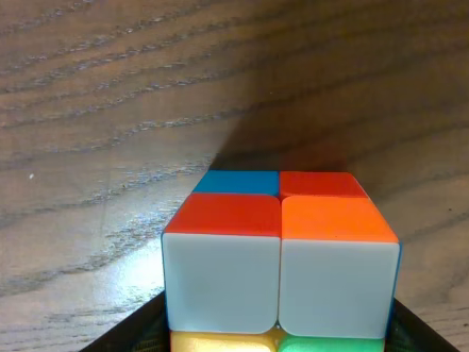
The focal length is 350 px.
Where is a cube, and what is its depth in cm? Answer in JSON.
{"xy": [222, 230], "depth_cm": 7.4}
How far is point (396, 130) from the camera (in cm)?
11.3
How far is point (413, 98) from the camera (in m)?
0.110
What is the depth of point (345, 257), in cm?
7.3
